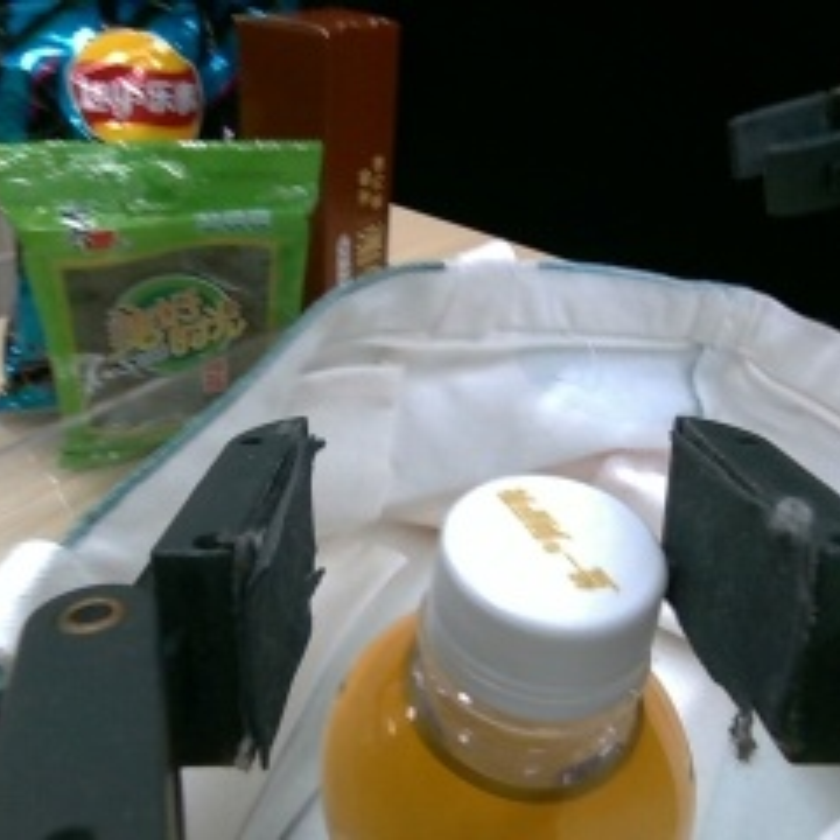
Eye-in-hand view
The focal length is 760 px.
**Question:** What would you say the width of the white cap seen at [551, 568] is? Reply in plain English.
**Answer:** Just about 2.5 cm.

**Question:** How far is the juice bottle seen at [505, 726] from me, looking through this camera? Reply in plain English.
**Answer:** Roughly 8.4 cm from the viewpoint.

